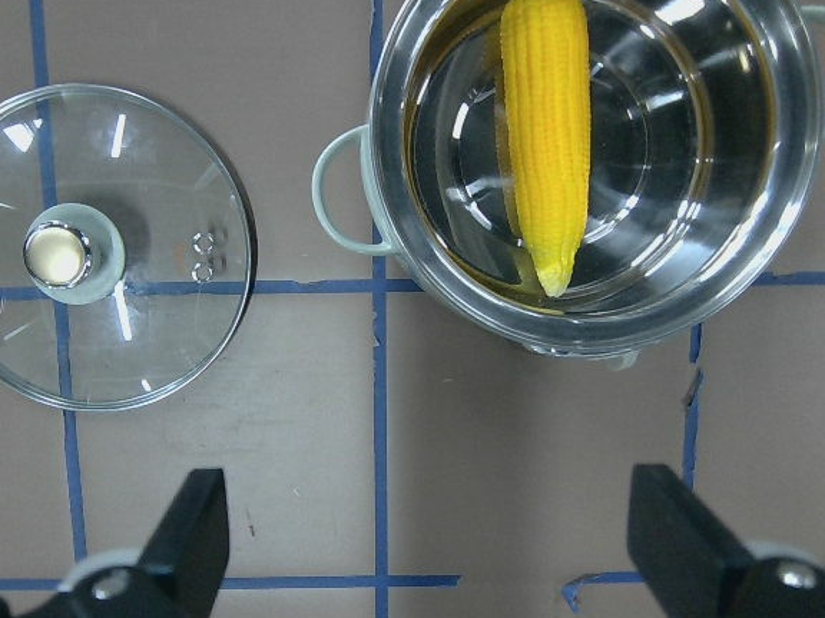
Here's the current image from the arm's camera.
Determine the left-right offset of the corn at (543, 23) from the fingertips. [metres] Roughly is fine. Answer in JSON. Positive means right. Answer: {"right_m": 0.08}
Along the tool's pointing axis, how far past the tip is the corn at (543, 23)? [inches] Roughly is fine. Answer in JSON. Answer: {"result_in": 11}
